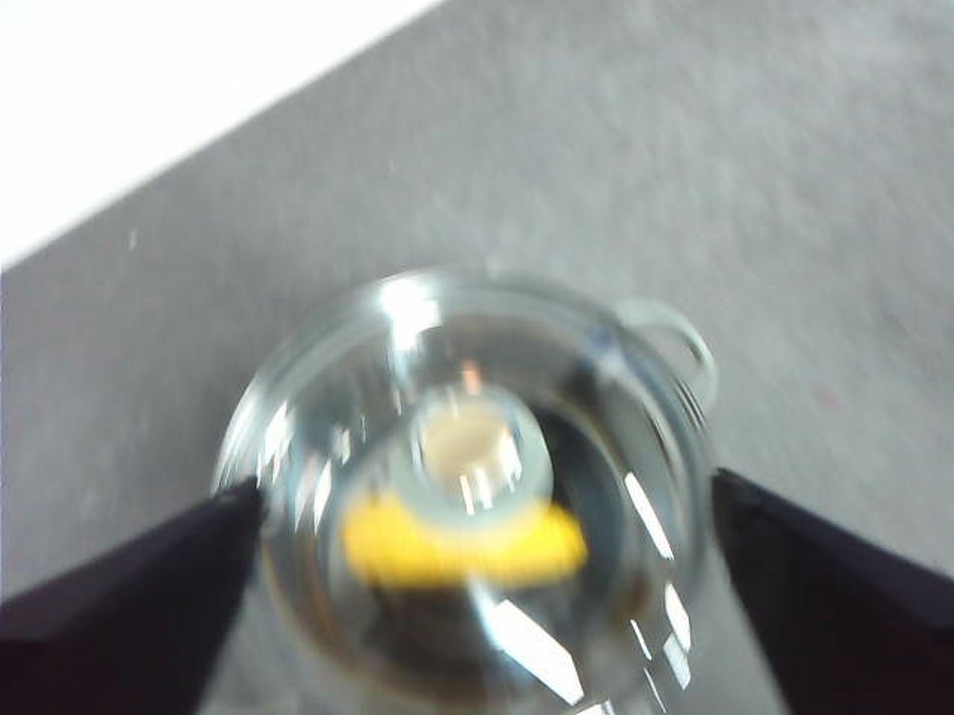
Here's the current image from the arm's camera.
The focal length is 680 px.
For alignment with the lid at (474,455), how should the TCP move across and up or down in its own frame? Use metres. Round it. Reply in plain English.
The sideways and vertical offset from the gripper's axis to the lid at (474,455) is 0.01 metres to the left and 0.07 metres down.
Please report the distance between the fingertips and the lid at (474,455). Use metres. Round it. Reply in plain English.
Right now, the lid at (474,455) is 0.16 metres from the gripper tips.
